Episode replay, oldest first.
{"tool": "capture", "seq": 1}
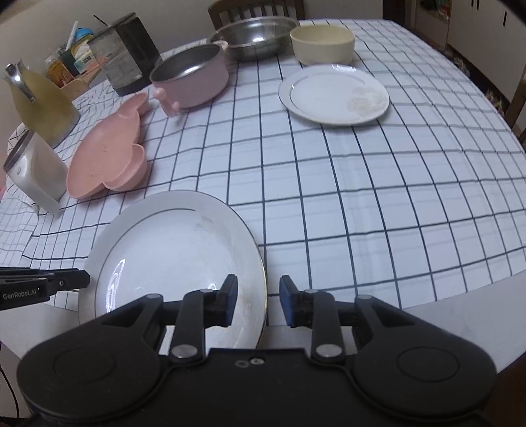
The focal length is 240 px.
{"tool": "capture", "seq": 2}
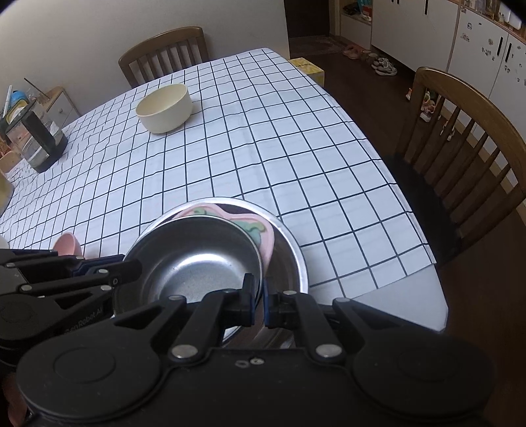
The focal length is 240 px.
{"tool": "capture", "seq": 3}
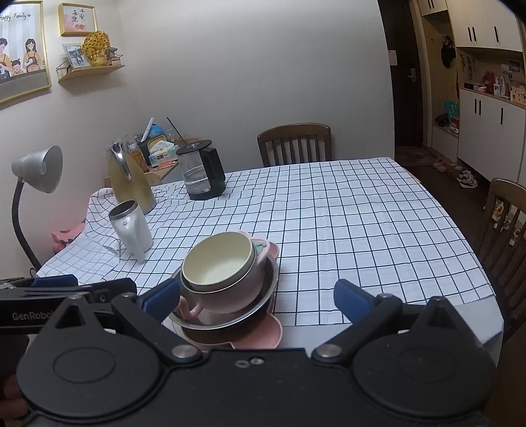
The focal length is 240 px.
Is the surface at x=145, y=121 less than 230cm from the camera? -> Yes.
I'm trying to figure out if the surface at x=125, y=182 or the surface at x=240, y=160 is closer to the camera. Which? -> Pretty sure it's the surface at x=125, y=182.
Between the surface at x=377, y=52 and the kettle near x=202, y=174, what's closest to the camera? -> The closer one is the kettle near x=202, y=174.
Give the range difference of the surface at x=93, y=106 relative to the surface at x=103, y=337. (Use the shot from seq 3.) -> Close to 91.1cm.
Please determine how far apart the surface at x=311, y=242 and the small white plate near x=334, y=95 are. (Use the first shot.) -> roughly 22.2cm
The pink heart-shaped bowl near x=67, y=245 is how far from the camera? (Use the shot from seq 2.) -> Around 26.6cm.
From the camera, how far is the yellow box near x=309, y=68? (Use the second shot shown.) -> The depth is 110.8cm.
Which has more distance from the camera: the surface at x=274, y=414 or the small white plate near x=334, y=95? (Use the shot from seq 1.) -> That would be the small white plate near x=334, y=95.
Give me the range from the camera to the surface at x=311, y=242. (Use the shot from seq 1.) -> Roughly 21.6cm from the viewpoint.
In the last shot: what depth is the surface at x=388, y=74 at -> The camera is 112.4cm from the surface at x=388, y=74.
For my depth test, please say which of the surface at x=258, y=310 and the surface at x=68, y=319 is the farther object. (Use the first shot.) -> Farther: the surface at x=68, y=319
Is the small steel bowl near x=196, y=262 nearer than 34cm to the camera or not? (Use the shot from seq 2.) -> Yes.
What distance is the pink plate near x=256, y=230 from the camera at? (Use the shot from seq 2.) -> It's about 17.9cm away.
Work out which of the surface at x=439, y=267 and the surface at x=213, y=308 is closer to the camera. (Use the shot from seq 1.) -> The surface at x=213, y=308, by the look of it.
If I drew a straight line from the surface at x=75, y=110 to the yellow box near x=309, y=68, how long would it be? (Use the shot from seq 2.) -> I'd say 134.1cm.
